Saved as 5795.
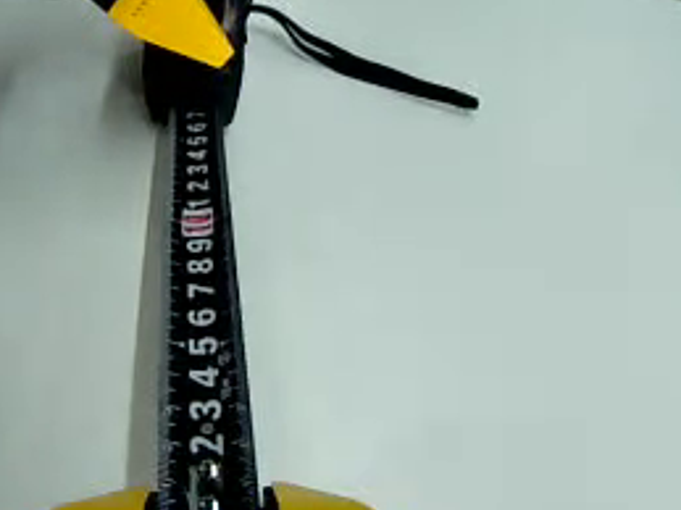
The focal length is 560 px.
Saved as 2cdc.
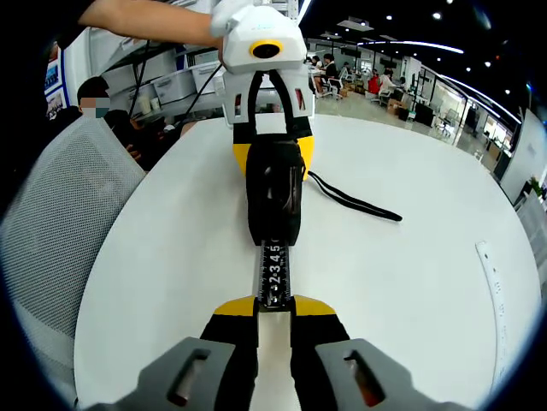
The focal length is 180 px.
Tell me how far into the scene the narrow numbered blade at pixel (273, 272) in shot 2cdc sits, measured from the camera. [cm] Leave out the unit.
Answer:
13.1
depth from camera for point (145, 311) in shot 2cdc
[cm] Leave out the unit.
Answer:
11.9
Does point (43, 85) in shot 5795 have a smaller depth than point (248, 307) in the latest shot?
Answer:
No
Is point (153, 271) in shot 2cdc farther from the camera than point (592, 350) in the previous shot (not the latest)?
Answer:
No
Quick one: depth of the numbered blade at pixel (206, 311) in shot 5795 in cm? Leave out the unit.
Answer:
15.0
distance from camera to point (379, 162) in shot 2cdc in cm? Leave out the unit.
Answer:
27.7
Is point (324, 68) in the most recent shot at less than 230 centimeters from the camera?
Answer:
No
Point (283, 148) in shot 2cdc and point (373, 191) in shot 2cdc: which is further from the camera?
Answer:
point (373, 191) in shot 2cdc
